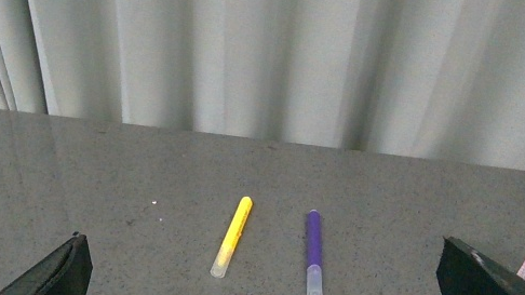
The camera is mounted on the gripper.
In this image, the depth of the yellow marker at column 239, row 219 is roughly 20 inches.
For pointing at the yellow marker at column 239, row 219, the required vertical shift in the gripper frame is down.
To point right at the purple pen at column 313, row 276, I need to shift 3 inches to the right and 10 inches down.
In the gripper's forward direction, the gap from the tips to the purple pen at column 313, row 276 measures 10 inches.
